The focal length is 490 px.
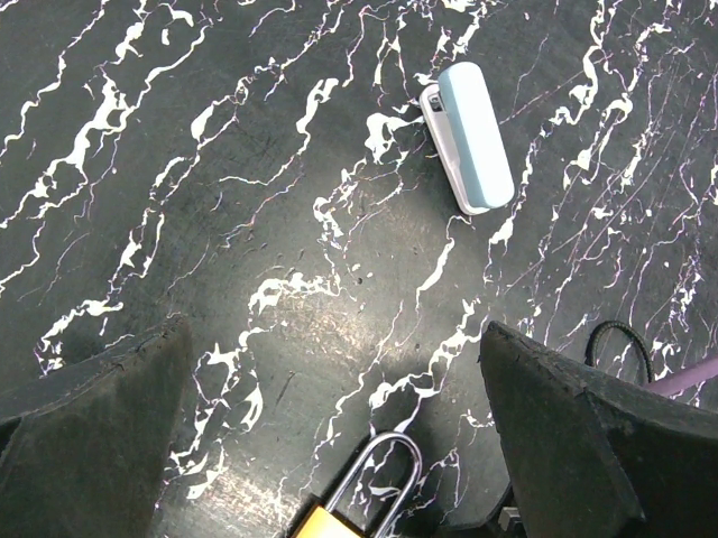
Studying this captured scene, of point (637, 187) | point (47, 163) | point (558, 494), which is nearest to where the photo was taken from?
point (558, 494)

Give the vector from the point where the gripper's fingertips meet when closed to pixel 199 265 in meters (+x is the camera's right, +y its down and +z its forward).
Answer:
(-0.098, -0.022, 0.167)

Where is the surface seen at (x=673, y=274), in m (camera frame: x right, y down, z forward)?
(0.282, 0.005, 0.442)

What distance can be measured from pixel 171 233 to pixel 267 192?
0.070 m

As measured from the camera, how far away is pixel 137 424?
10.9cm

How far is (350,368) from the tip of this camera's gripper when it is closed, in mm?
195

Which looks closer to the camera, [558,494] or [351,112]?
[558,494]

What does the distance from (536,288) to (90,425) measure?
362 millimetres

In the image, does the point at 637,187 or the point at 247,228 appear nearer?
the point at 247,228

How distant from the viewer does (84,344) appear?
0.947 ft

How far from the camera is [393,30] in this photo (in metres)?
0.385

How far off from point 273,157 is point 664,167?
36.3 centimetres

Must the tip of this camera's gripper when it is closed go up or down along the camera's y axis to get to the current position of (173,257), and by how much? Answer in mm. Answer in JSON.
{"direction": "up", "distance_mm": 27}

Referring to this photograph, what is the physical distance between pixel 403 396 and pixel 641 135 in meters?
0.330

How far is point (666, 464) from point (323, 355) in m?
0.277

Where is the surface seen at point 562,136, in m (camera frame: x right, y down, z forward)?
(0.175, -0.114, 0.423)

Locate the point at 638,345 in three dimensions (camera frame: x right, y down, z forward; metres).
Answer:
(0.238, 0.066, 0.418)

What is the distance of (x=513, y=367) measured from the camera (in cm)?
12.4

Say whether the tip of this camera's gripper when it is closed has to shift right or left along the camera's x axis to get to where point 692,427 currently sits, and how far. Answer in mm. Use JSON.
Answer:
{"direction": "right", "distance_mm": 56}

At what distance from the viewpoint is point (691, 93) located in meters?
0.480

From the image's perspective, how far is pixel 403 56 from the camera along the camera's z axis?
384 millimetres

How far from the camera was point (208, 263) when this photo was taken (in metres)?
0.318

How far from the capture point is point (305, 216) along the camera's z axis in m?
0.343

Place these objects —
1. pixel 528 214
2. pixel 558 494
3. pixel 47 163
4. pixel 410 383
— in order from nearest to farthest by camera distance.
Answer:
pixel 558 494, pixel 47 163, pixel 410 383, pixel 528 214

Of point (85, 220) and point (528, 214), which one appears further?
point (528, 214)

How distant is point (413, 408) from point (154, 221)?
0.219 meters

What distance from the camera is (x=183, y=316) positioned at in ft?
1.013
